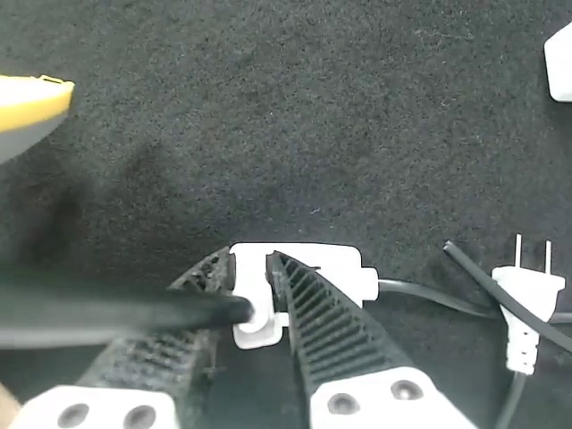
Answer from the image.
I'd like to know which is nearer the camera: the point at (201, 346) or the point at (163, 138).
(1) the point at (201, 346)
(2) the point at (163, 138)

(1) the point at (201, 346)

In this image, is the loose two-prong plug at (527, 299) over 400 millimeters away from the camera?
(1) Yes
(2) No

(2) No

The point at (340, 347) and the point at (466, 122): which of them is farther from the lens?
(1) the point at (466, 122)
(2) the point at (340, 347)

(1) the point at (466, 122)

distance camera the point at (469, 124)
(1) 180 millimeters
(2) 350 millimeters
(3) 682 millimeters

(1) 180 millimeters

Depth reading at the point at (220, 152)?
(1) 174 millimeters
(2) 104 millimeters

(1) 174 millimeters

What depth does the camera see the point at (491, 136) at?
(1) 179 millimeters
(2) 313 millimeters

(1) 179 millimeters

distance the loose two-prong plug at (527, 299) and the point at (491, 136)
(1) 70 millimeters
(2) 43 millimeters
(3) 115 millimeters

(1) 70 millimeters

